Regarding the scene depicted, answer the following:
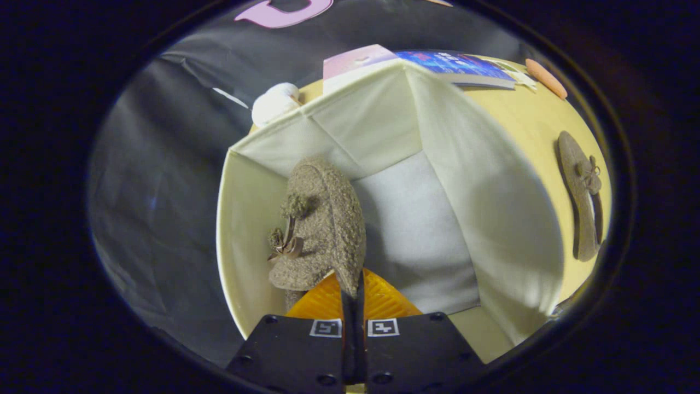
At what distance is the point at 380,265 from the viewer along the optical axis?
9.46 inches

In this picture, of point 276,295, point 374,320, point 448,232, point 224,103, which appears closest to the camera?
point 374,320

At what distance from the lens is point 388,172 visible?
0.877ft

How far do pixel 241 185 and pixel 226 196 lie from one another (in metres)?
0.025

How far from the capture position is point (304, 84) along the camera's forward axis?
0.577 metres

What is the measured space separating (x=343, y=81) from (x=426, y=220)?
0.299 meters

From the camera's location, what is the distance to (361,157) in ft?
0.725

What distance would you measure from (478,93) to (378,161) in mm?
307

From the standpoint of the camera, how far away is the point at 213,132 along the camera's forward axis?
1.629 ft

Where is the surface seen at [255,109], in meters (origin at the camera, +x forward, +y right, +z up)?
(0.358, -0.264, 0.289)

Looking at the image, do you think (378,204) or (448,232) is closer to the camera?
(448,232)

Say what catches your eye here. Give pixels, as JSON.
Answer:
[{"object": "yellow table", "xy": [525, 117]}, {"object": "open cream fabric storage box", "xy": [491, 207]}]

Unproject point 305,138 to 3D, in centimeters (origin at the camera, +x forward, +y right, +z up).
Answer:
(16.7, -5.0, 7.7)

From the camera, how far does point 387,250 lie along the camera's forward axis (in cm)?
24.1

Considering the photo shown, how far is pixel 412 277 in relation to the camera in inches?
8.53

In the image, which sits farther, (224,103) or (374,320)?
(224,103)

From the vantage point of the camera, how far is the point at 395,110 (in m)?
0.156

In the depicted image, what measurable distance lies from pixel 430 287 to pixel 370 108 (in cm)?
25.4
